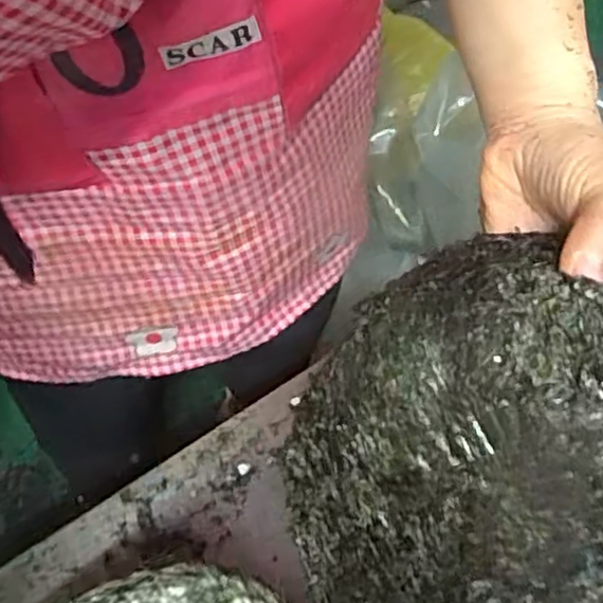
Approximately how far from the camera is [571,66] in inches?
12.63

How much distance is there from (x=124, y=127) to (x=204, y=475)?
26.2 cm

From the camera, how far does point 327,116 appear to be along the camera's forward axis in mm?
493

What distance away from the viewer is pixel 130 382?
0.831 metres

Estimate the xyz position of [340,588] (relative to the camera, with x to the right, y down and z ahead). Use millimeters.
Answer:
(19, 121, 330)

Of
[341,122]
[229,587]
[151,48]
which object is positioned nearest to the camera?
[151,48]

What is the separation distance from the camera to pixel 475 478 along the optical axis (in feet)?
0.943

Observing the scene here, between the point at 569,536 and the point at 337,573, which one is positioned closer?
the point at 569,536

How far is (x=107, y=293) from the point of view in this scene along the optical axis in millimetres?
533

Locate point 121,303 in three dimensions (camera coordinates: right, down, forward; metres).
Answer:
(-0.129, -0.003, 0.543)

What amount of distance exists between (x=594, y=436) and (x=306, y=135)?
292mm

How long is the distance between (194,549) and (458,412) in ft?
0.941

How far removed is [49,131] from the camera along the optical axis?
0.391 m

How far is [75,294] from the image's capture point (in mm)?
533

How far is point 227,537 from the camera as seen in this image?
51.3 centimetres

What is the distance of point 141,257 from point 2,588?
0.222 metres

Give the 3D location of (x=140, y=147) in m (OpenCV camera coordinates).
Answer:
(-0.090, -0.089, 0.403)

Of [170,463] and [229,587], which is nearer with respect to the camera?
[229,587]

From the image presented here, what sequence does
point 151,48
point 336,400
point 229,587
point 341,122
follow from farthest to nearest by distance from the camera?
1. point 341,122
2. point 229,587
3. point 151,48
4. point 336,400

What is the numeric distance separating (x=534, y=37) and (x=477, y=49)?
0.101 feet

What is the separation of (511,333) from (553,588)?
0.317ft

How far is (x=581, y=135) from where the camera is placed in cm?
30.1

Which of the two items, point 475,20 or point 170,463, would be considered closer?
point 475,20
